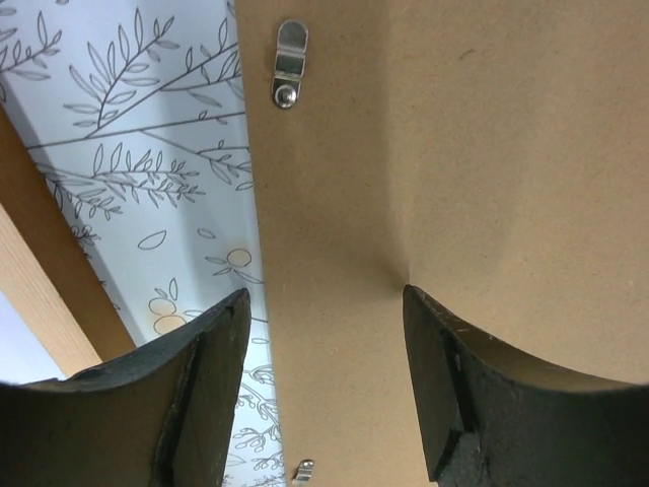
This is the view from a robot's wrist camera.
Which is closer to where the photo was taken from, the spot at pixel <75, 176> or the spot at pixel <31, 16>? Reply in plain English. The spot at pixel <31, 16> is the nearer one.
how far away is the spot at pixel <31, 16> from the spot at pixel <232, 314>
Reply in plain English. 9.2 cm
dist the spot at pixel <519, 138> to the spot at pixel <75, 176>? Reply in plain English. Straight line: 13.9 cm.
